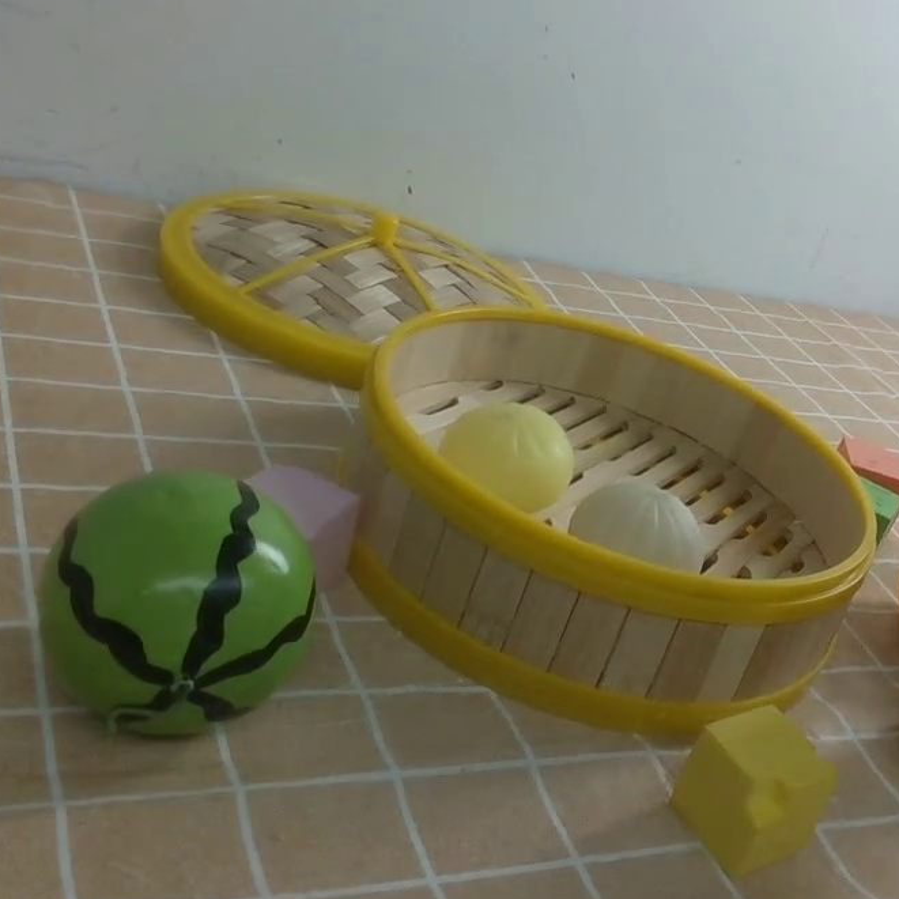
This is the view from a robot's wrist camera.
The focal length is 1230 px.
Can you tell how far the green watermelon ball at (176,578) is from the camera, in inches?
13.2 inches
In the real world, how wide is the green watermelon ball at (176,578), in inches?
2.9 inches
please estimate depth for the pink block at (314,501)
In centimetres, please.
44.0 centimetres
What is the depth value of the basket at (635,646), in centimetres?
42.7 centimetres
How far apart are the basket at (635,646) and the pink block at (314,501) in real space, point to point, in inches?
5.0 inches
